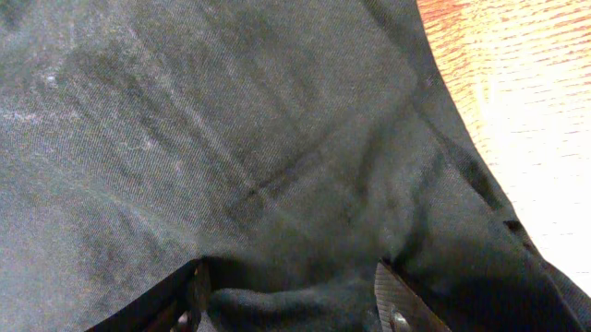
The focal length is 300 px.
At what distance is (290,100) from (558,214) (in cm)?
8.3

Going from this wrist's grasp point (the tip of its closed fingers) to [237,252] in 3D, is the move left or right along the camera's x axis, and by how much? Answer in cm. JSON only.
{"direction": "left", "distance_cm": 1.7}

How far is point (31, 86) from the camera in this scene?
99 mm

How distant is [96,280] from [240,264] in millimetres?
55

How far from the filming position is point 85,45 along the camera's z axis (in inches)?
3.75

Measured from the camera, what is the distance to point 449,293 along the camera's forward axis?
0.091 meters

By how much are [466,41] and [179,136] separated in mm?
88

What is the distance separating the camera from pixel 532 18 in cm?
7.9

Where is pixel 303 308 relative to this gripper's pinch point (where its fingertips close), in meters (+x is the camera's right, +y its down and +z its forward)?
(0.004, 0.012, 0.003)

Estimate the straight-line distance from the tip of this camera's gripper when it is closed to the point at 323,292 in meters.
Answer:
0.014

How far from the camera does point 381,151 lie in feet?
0.289

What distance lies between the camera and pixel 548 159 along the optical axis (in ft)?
0.273

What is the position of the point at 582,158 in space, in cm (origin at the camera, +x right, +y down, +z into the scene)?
(7.9, -0.2, 8.1)

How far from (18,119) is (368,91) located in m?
0.115

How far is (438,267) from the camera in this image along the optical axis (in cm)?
9.1

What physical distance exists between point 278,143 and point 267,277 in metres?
0.044

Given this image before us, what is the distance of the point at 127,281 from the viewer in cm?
10.4

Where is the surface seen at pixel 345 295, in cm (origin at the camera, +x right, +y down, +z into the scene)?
(1.7, 4.3, 9.8)

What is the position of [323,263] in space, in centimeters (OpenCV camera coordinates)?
(1.0, 3.1, 9.5)

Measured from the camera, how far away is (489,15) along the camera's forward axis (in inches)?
3.19

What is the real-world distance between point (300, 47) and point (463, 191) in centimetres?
6.3
